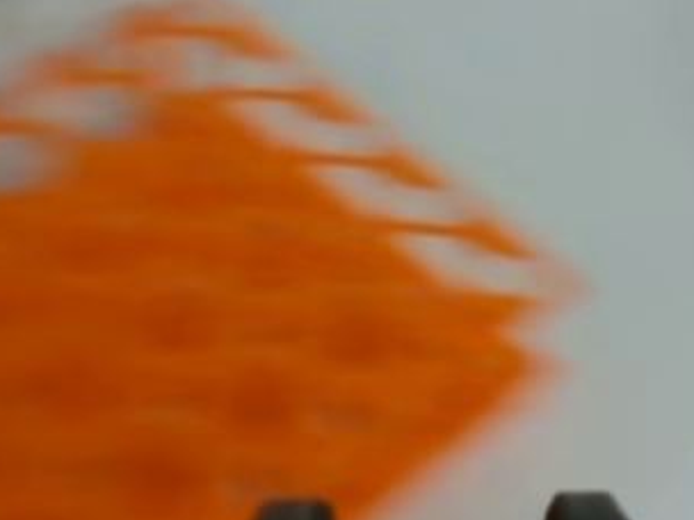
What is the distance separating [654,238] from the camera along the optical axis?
492mm

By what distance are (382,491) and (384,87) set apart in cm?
19.9

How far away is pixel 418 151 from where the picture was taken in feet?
1.676

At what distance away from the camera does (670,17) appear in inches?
22.63

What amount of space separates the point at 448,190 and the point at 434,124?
0.115ft

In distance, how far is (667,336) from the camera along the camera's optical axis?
464mm

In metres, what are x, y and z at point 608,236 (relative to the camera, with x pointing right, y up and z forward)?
(0.093, 0.009, 0.492)

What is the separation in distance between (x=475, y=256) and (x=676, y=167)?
93mm

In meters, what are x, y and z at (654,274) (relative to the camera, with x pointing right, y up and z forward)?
(0.107, -0.005, 0.481)

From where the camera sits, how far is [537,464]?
427mm

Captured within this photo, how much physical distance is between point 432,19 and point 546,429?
0.653ft

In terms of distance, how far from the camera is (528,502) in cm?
41.8

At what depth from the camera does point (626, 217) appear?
498mm

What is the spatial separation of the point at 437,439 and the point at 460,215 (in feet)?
0.404

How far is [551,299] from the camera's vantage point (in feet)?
1.540

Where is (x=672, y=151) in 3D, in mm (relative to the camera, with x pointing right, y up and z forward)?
(123, 41, 523)

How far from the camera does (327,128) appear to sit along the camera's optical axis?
0.513 m

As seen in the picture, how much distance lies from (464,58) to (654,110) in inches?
3.03
